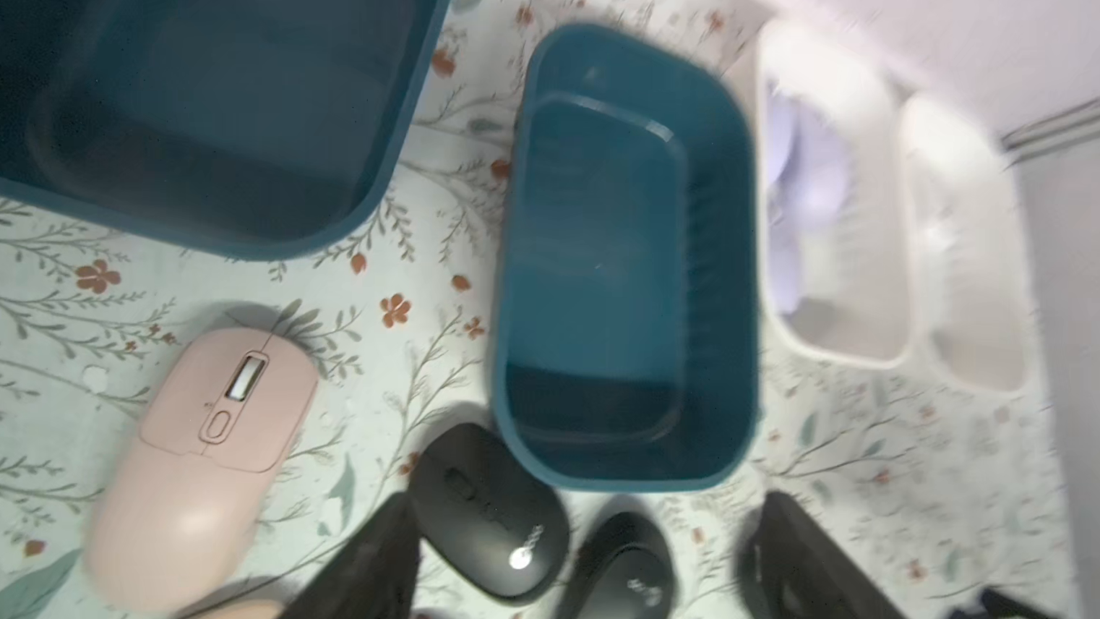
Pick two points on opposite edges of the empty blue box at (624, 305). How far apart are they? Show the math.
Real size ~ 24.9 cm
Endpoints: (623, 492), (626, 33)
Apparent size = sqrt((626 - 623)**2 + (492 - 33)**2) = 459 px
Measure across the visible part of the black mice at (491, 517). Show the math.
Real size ~ 9.4 cm
Endpoints: (422, 452), (555, 579)
Apparent size = sqrt((555 - 422)**2 + (579 - 452)**2) = 184 px
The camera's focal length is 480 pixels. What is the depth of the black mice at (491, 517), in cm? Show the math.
Distance from the camera = focal length * real size / apparent size = 480 * 9.4 / 184 = 24.5 cm
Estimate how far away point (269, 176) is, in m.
0.262
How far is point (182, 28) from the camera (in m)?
0.259
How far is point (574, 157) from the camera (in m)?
0.347
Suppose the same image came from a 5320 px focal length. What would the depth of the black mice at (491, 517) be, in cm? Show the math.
Distance from the camera = focal length * real size / apparent size = 5320 * 9.4 / 184 = 271.8 cm
